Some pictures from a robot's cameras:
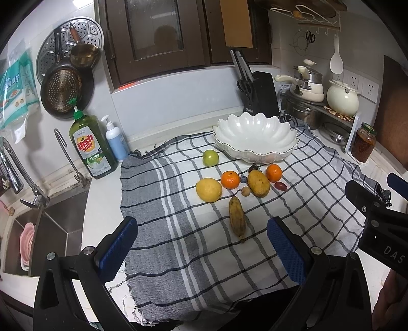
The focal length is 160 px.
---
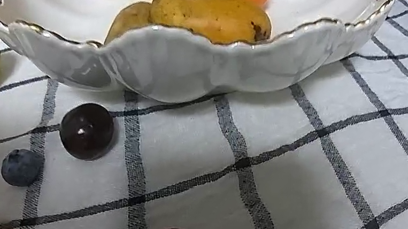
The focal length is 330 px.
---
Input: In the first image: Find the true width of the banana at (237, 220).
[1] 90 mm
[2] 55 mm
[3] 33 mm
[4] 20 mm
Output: [3]
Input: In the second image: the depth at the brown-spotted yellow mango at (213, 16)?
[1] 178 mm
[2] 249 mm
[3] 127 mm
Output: [1]
